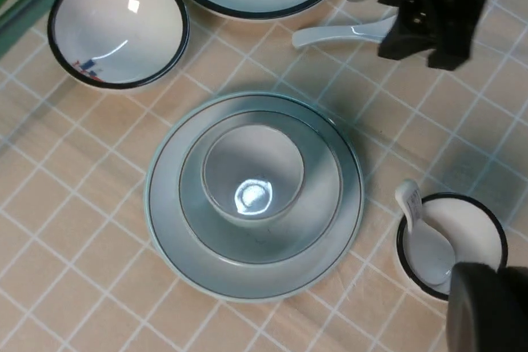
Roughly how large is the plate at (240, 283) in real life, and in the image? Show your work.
Physical size: about 17.9 cm
Opposite edges: (144, 197), (363, 197)
Size in pixels = 363 - 144 = 219 px
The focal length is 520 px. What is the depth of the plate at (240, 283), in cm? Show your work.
Distance = focal length * physical size / size in pixels = 520 * 17.9 / 219 = 42.5 cm
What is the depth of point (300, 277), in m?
0.412
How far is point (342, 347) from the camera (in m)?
0.408
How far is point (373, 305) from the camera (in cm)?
42.0
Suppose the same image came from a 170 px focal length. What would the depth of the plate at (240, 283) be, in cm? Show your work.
Distance = focal length * physical size / size in pixels = 170 * 17.9 / 219 = 13.9 cm
